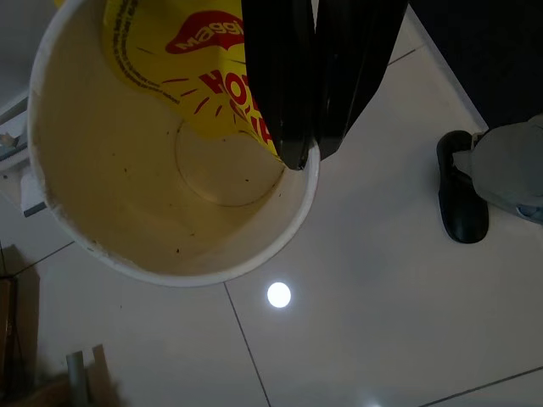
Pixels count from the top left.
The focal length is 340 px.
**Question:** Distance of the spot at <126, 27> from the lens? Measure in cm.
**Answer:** Its depth is about 9.2 cm.

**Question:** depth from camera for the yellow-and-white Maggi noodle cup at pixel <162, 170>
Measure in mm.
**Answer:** I'd estimate 158 mm.

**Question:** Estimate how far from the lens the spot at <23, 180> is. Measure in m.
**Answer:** The spot at <23, 180> sits about 0.734 m away.

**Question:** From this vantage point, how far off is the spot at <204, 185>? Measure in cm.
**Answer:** The spot at <204, 185> sits about 17.0 cm away.

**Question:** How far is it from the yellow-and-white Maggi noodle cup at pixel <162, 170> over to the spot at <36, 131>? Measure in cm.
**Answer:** Close to 7.1 cm.

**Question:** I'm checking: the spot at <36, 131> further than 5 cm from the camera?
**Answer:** Yep

